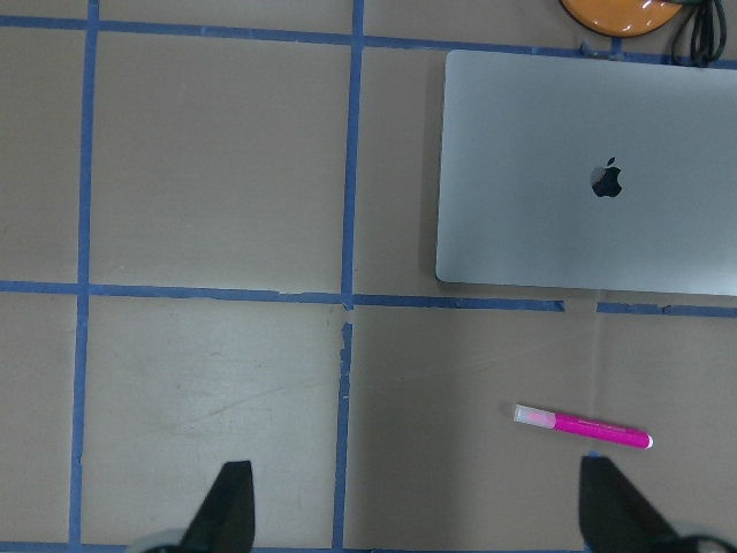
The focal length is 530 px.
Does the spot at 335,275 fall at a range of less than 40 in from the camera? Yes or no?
yes
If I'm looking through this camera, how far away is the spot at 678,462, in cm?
51.8 cm
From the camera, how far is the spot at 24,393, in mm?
489 mm
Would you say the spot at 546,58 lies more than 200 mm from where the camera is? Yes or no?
yes
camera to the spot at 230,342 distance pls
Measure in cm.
49.7 cm
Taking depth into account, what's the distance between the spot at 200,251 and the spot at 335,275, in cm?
12.6 cm
